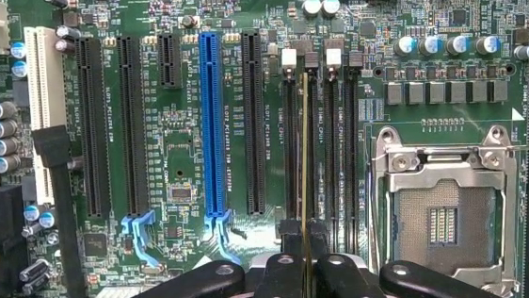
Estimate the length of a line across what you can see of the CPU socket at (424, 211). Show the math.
Actual span ~ 7.5 cm
Endpoints: (371, 212), (516, 211)
Span in the image = sqrt((516 - 371)**2 + (212 - 211)**2) = 145 px
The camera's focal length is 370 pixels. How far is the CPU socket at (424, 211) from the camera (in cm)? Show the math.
Depth = focal length * actual span / span in the image = 370 * 7.5 / 145 = 19.1 cm
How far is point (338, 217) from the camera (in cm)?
19.0
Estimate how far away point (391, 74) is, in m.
0.186
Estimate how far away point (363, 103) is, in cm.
18.8
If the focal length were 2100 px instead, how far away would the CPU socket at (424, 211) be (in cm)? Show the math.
Depth = focal length * actual span / span in the image = 2100 * 7.5 / 145 = 108.6 cm
